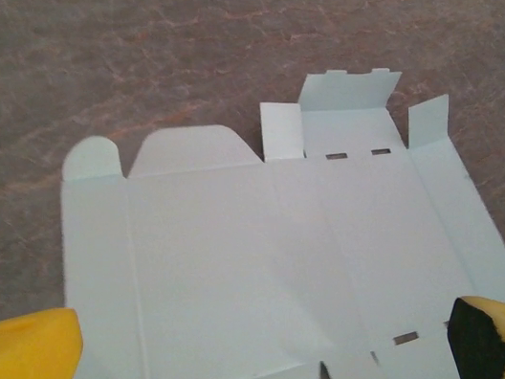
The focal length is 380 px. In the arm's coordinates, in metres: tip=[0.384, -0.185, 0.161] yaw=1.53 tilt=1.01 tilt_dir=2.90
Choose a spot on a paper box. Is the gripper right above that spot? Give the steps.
Paper box: at (273, 254)
Where the gripper would land: (189, 362)
Gap right in the image ≈ 0.051 m
Gap up in the image ≈ 0.069 m
Image right, in the arm's axes = (cos(yaw), sin(yaw)) = (cos(1.53), sin(1.53)) = (0.041, 0.999)
Image up, in the arm's axes = (-sin(yaw), cos(yaw)) = (-0.999, 0.041)
Move = gap right · image right + gap up · image up = 0.051 · (0.041, 0.999) + 0.069 · (-0.999, 0.041) = (-0.067, 0.054) m
Target = tip + move = (0.384, -0.185) + (-0.067, 0.054) = (0.317, -0.131) m
Length of the move = √((-0.067)² + 0.054²) = 0.086 m
Lined up (within 0.02 m)? 0.086 ≥ 0.02, so no
